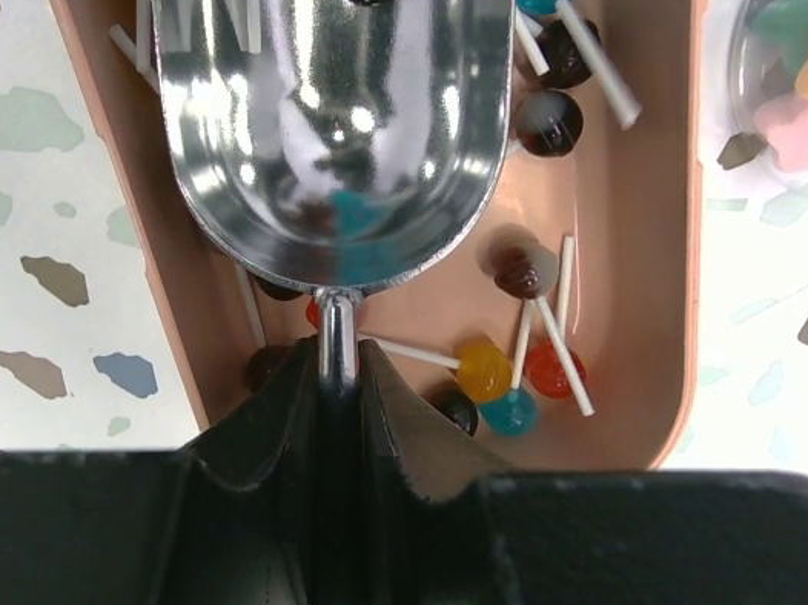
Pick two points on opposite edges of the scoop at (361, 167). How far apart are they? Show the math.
Real span ≈ 5.7 cm
Edges: (173, 158), (498, 175)
Span in the image = sqrt((498 - 173)^2 + (175 - 158)^2) = 325 px
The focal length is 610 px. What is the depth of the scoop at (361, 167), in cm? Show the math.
Depth = focal length * real span / span in the image = 610 * 5.7 / 325 = 10.7 cm
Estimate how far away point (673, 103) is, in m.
0.105
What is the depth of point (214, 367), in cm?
13.5
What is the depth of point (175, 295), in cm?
12.3
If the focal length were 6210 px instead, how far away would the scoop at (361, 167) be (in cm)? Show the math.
Depth = focal length * real span / span in the image = 6210 * 5.7 / 325 = 108.9 cm
